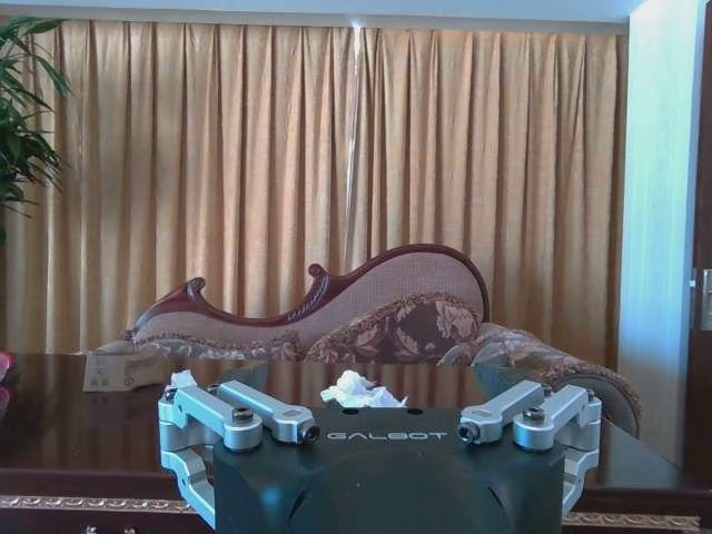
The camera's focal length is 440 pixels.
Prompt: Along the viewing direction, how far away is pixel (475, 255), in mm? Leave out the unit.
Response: 2561

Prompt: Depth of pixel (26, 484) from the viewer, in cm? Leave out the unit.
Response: 42.6

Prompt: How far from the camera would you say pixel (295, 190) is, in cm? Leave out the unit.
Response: 252.9

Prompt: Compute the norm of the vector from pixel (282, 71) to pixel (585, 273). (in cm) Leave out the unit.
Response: 214.6

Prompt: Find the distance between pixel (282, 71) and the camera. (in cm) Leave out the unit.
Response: 252.3

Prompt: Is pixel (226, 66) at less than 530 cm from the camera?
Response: yes

